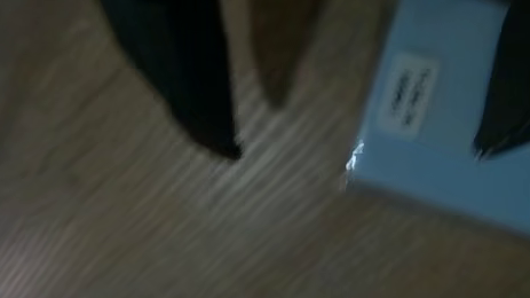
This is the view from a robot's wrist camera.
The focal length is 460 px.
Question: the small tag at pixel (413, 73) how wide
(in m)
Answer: Approximately 0.012 m

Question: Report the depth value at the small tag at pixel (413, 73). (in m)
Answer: Approximately 0.114 m

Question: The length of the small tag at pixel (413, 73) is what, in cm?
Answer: Approximately 2.0 cm

